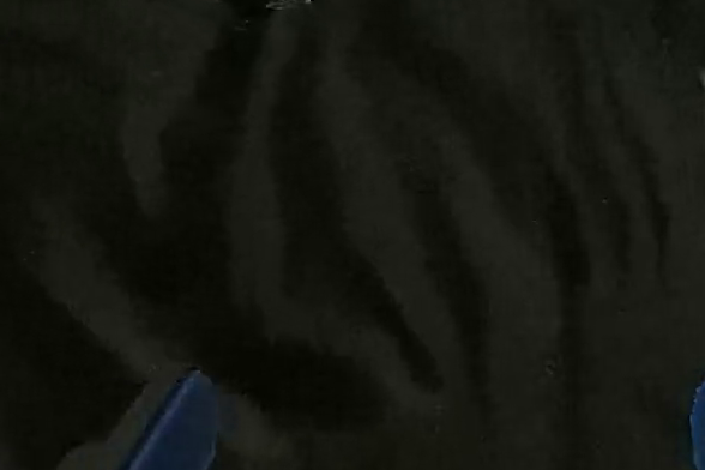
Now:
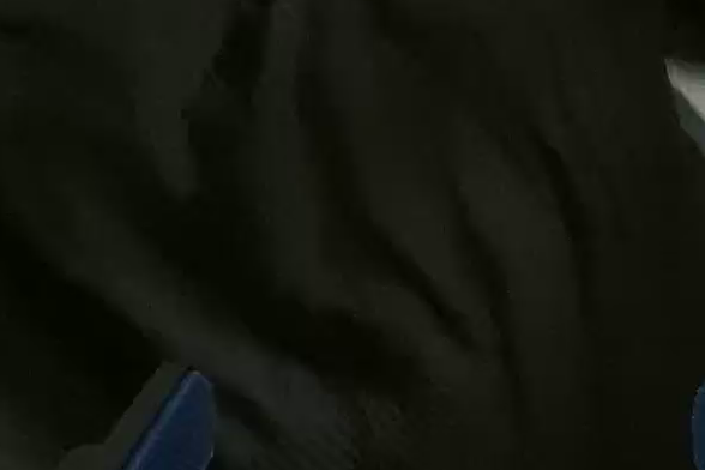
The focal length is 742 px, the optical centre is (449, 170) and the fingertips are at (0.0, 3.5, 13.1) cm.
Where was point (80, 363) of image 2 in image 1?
[58, 376]
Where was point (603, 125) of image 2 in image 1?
[617, 149]
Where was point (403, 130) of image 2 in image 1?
[392, 152]
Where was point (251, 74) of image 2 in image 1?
[242, 92]
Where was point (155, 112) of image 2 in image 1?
[139, 134]
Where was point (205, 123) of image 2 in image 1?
[196, 142]
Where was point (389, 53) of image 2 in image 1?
[391, 68]
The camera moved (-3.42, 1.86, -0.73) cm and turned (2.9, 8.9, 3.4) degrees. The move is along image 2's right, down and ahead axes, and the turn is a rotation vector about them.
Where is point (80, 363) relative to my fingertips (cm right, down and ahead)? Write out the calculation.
In image 1: (58, 376)
Lens distortion: too large to triangulate
Depth by eye ≈ 13.6 cm
Right of the camera ≈ -7.6 cm
Down from the camera ≈ 4.0 cm
From the fingertips = (right, down, depth) - fingertips = (-7.6, 4.0, 13.6) - (0.0, 3.5, 13.1) = (-7.6, 0.5, 0.5) cm
Would closing now pinch that exact spot? no
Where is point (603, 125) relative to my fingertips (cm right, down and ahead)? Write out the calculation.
In image 1: (617, 149)
Lens distortion: small
Corrected for the turn = (617, 149) rotated by (-2.9, -8.9, -3.4) degrees = (499, 180)
Shift in x = 499 - 603 = -104 px
Pixels from centre = 499 - 449 = 50 px
Depth = (focal length * move right - pixels from centre * move ahead) / shift = (742 * (-3.42) - 50 * (-0.73)) / (-104) = (-2537.64 - (-36.5)) / (-104) = -2501.14 / (-104) = 24.0 cm
Right of the camera = (x - centre x) * depth / focal length = (603 - 449) * 24.0 / 742 = 5.0 cm
Down from the camera = (y - centre y) * depth / focal length = (125 - 170) * 24.0 / 742 = -1.5 cm
From the fingertips = (right, down, depth) - fingertips = (5.0, -1.5, 24.0) - (0.0, 3.5, 13.1) = (5.0, -5.0, 10.9) cm
Would closing now pinch that exact spot? no
